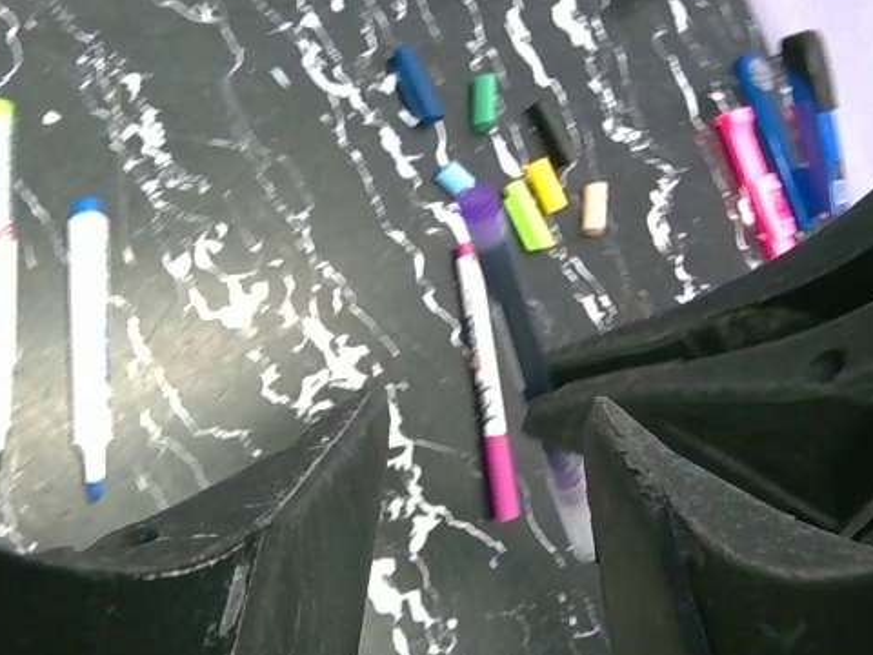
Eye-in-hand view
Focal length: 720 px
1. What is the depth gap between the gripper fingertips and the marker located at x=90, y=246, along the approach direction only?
11.2 centimeters
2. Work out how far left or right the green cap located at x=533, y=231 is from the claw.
right by 2.4 centimeters
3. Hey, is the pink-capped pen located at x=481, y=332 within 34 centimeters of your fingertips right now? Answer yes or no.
yes
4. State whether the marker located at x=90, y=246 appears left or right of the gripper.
left
